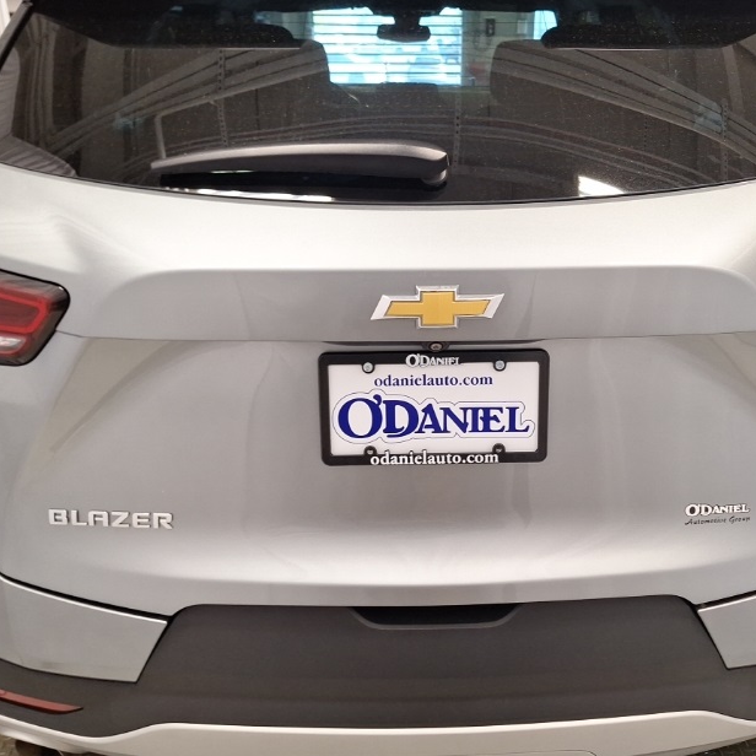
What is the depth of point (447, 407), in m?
1.127
